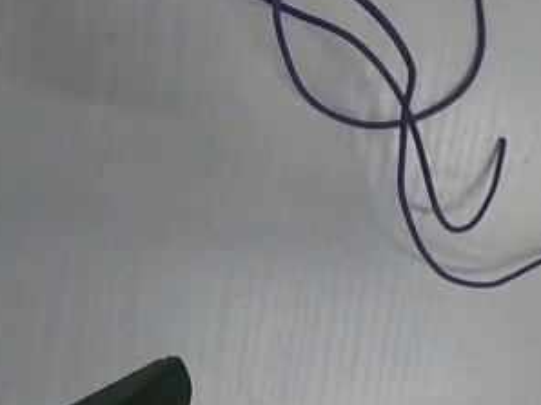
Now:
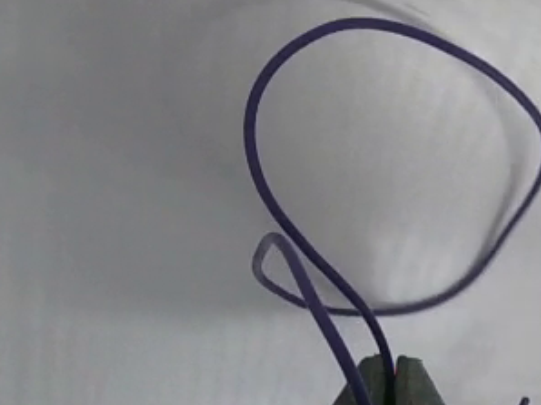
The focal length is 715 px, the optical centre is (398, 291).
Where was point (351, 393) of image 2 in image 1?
on the gripper
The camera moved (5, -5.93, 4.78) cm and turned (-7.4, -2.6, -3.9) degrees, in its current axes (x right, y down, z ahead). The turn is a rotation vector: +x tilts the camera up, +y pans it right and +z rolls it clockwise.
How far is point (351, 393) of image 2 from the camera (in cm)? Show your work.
Same point in image 1: it moves with the camera, so can't triangulate
Estimated depth ≈ 12.1 cm
